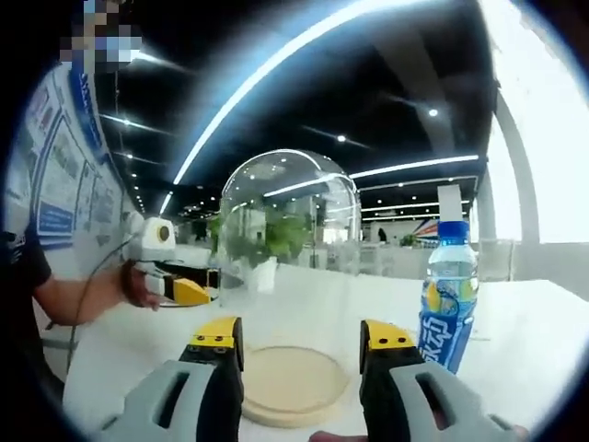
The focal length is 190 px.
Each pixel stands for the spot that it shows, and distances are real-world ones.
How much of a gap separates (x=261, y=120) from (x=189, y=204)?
3.302 m

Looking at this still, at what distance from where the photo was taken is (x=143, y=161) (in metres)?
3.289

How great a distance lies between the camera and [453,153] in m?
2.878

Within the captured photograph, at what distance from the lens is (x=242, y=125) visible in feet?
9.398

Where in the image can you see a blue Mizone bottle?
(448, 295)

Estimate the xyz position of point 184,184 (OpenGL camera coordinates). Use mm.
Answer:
(-3319, 1179, -4691)

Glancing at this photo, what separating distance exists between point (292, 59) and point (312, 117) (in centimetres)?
112.3

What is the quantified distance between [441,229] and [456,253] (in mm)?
34

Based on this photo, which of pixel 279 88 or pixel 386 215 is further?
pixel 386 215

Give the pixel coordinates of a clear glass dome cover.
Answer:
[286,216]

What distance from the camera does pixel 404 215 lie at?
466.5 cm

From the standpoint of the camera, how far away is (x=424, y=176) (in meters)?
3.963

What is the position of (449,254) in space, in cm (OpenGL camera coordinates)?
(14.6, -2.8, -15.1)

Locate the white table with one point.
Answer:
[542,331]

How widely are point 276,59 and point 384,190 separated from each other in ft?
14.033

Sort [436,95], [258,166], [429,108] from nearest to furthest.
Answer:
[258,166], [436,95], [429,108]

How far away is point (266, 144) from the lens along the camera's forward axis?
338.7 centimetres

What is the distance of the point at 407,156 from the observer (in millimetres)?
3345

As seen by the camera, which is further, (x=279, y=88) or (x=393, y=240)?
(x=393, y=240)

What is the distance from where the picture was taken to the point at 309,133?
3121 millimetres
